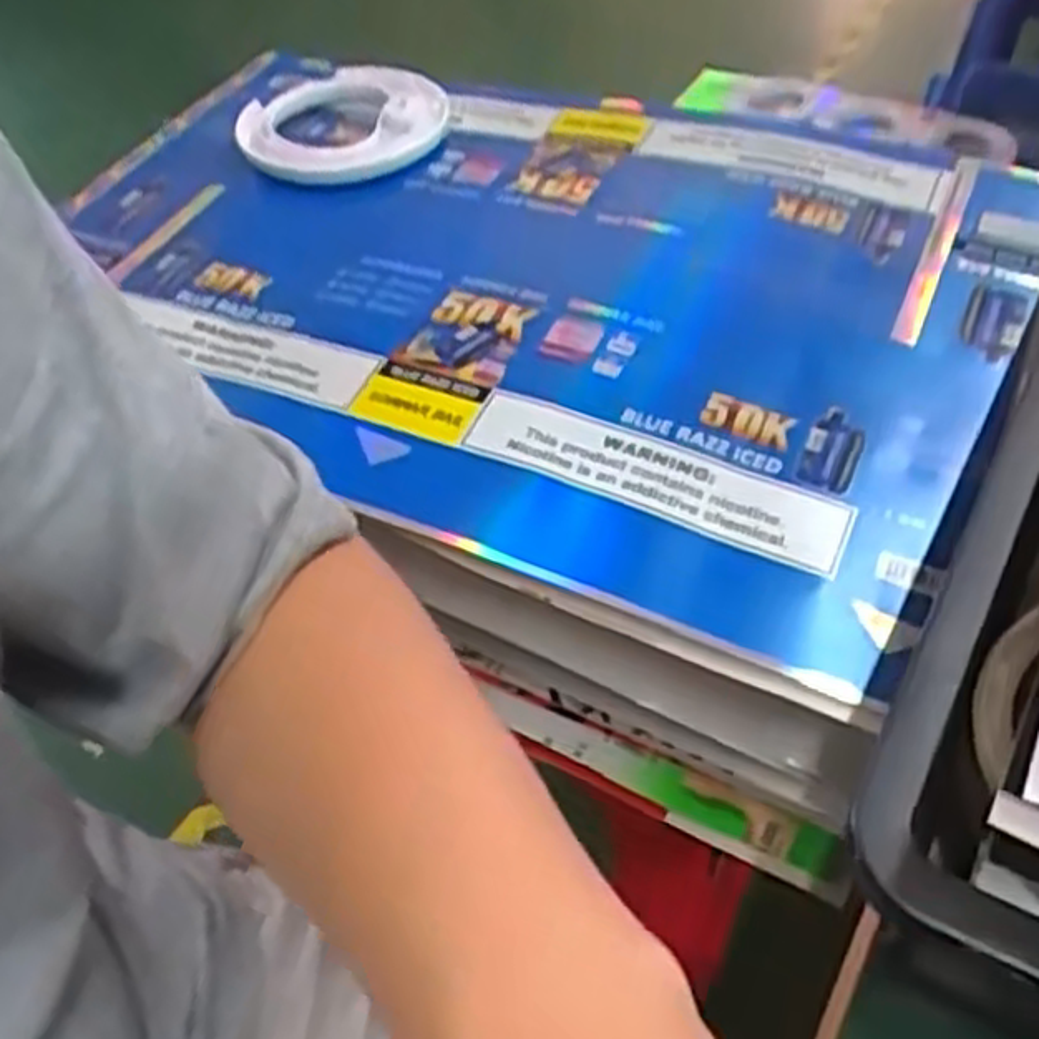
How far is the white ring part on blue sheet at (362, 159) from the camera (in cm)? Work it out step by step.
Edges: (245, 157), (448, 95)
Real size: about 13.5 cm
Size in pixels = sqrt((448 - 245)^2 + (157 - 95)^2) = 212 px
Focal length: about 1070 px
Depth = focal length * real size / size in pixels = 1070 * 13.5 / 212 = 68.1 cm
